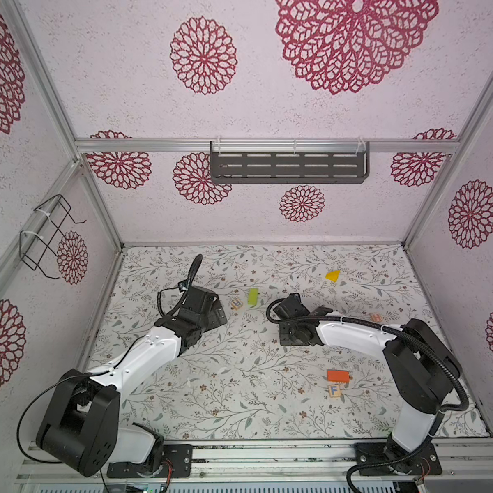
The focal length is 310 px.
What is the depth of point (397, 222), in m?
1.207
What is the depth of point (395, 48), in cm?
77.1
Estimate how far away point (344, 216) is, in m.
1.192
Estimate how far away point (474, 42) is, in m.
0.765
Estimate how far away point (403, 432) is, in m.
0.622
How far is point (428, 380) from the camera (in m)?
0.480
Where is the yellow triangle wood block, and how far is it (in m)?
(334, 276), 1.121 m
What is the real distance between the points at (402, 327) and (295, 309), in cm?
26.7
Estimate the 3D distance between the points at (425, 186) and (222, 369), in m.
0.946
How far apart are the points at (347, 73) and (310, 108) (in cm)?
12.2
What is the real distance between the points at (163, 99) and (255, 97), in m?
0.259
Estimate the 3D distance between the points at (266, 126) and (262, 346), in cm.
67.3
